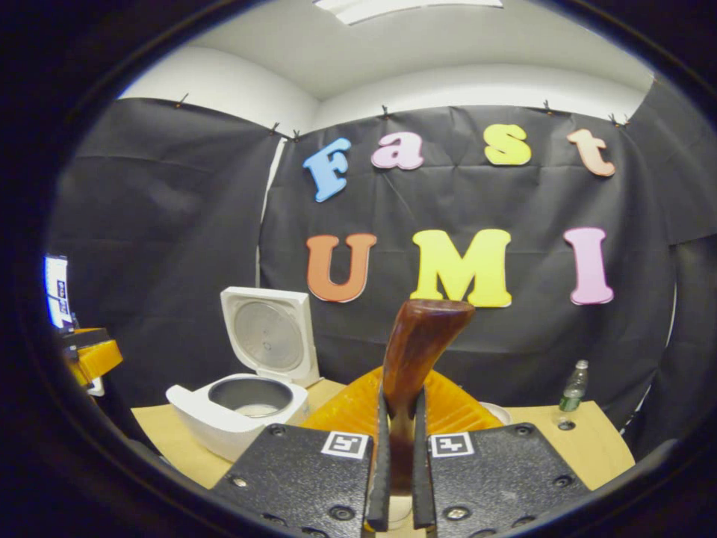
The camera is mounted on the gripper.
The extra depth of the plastic bottle at (573, 384) over point (405, 325) is 23.7 centimetres.
The scene depth at point (219, 232) is 98.0 centimetres.
The distance from the camera to point (437, 102) is 95.4 centimetres.
Subtracting the depth of point (490, 199) from that of point (356, 161) gives 28.1 centimetres.
Looking through the camera, the cooker at (237, 406) is about 39.2 centimetres away.
The direct distance between point (356, 161) and the cooker at (237, 406) works out to 113.3 centimetres.
Looking through the camera, point (331, 341) is about 86.1 centimetres away.
